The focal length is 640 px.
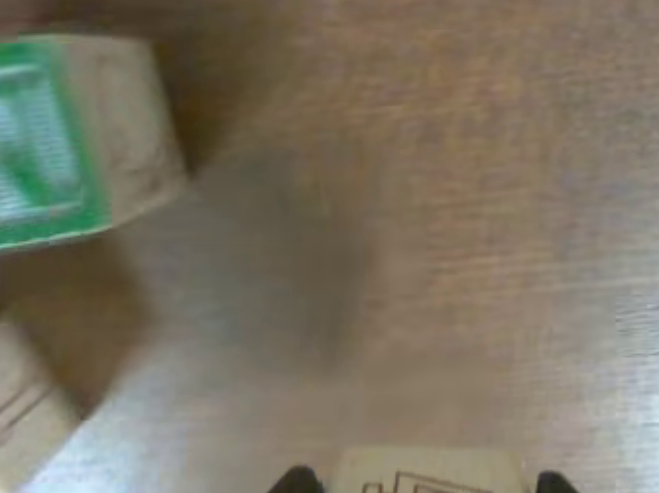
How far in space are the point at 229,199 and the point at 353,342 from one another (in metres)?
0.040

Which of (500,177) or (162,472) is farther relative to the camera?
(162,472)

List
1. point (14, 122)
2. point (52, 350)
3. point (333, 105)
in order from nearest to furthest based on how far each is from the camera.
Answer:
point (14, 122) → point (333, 105) → point (52, 350)

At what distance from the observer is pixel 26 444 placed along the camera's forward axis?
5.40 inches

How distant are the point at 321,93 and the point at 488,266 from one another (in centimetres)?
4.8

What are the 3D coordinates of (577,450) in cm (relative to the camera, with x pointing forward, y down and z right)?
(13.7, 4.7, 5.6)

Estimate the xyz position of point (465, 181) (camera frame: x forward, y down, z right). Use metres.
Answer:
(0.125, -0.013, 0.027)

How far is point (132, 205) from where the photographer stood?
0.112 meters

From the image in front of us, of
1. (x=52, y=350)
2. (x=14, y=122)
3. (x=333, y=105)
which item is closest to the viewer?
(x=14, y=122)

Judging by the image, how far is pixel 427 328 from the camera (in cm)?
13.5

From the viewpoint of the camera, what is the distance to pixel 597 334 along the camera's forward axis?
0.129 meters

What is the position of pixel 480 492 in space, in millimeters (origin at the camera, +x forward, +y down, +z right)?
(80, 32, 20)

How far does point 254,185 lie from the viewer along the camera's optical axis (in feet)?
0.436

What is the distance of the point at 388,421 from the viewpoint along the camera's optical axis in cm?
14.3

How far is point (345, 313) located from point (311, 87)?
0.154ft

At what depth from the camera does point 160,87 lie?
13.0 centimetres

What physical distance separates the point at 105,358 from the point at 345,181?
69 mm

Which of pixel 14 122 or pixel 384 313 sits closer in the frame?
pixel 14 122

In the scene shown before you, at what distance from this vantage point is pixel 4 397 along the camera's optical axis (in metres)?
0.138

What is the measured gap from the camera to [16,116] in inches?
4.09

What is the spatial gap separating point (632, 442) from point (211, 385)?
0.096 m

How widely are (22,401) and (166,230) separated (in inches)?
1.83
